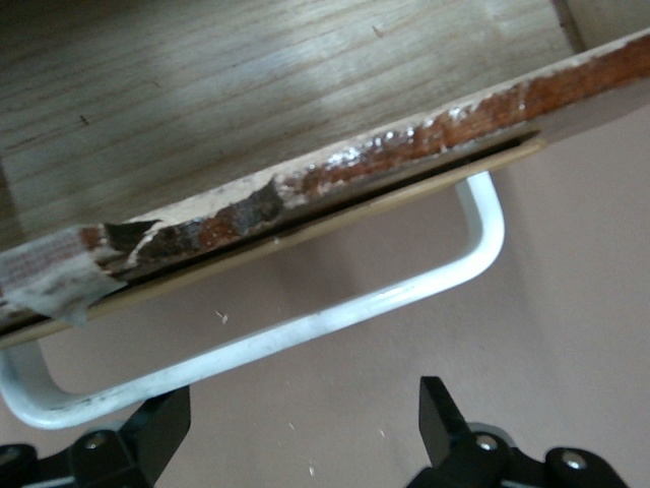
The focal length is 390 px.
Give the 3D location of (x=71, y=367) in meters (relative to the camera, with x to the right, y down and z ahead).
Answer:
(-0.181, 0.084, 0.275)

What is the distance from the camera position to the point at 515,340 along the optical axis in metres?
0.271

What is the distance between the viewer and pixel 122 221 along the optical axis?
0.183 meters

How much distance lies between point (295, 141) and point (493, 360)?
201mm

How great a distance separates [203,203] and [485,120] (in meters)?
0.065

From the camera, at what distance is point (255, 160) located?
0.183 m

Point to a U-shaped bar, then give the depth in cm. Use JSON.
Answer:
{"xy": [305, 330], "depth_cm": 12.8}

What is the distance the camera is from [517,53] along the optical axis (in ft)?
0.596

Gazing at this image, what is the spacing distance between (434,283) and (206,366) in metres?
0.080

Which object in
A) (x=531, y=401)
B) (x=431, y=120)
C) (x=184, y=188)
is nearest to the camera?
(x=431, y=120)

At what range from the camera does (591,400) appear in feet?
0.877

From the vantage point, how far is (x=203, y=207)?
3.36 inches

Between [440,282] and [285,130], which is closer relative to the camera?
[440,282]

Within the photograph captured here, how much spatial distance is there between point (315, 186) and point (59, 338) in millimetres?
278

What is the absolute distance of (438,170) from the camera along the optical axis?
0.344 ft

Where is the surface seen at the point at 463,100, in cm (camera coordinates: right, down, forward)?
(3.0, -3.3, 8.8)

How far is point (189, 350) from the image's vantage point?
27.5 cm

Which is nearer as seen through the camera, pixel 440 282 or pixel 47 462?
pixel 47 462
